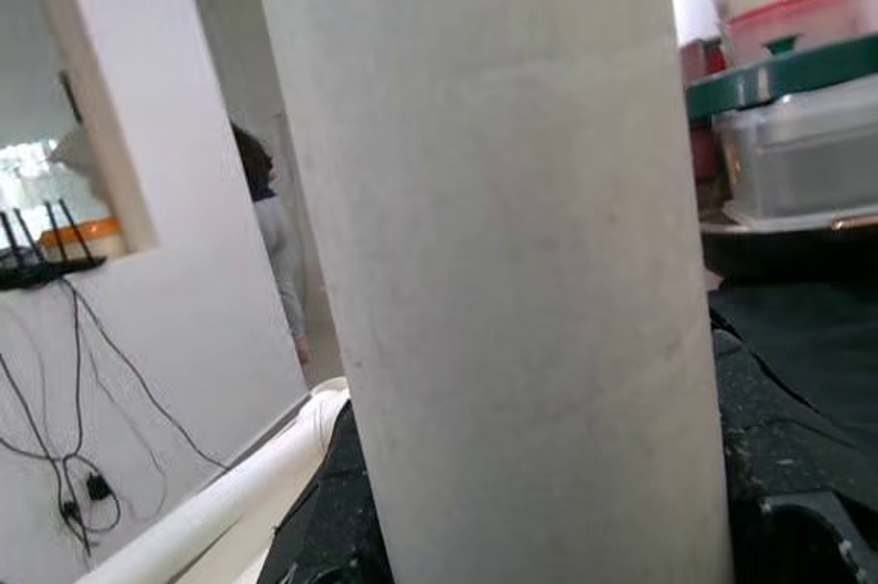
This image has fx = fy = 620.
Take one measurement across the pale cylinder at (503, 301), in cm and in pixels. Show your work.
Physical span: about 3.5 cm
Endpoints: (336, 322), (702, 278)
Apparent span = sqrt((702 - 336)^2 + (322 - 278)^2) = 369 px
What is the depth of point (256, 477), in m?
0.455
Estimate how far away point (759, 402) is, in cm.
6.8
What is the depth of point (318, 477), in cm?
7.1
